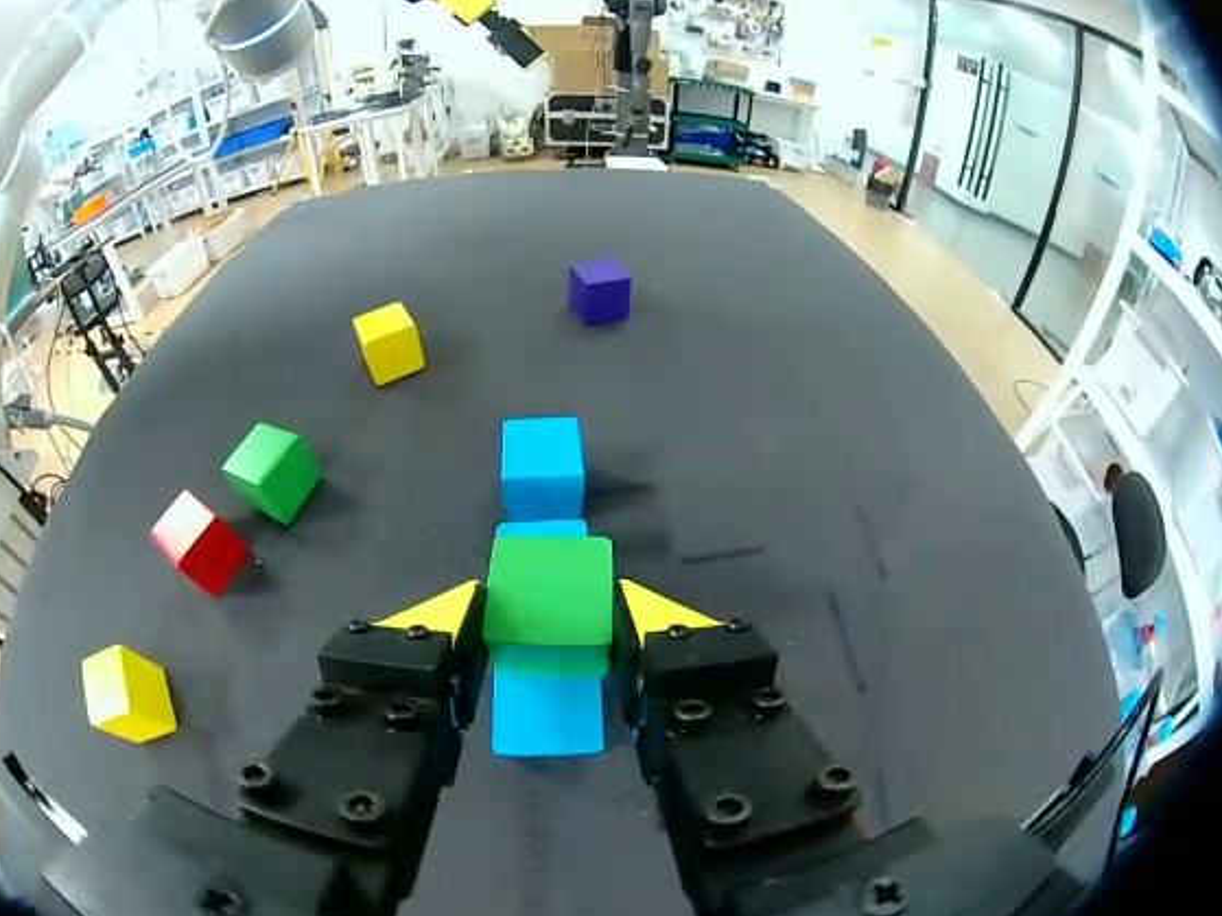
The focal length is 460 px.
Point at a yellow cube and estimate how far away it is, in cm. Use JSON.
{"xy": [388, 335], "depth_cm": 22.9}
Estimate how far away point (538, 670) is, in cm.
10.5
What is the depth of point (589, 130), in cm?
289.2
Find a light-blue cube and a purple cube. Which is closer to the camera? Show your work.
Light-blue cube: pixel (543, 447), depth ≈ 17.4 cm
Purple cube: pixel (602, 283), depth ≈ 26.3 cm
Comparison: 17.4 < 26.3
Closer: light-blue cube
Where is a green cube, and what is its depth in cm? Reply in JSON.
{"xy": [272, 466], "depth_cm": 16.5}
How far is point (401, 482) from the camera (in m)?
0.199
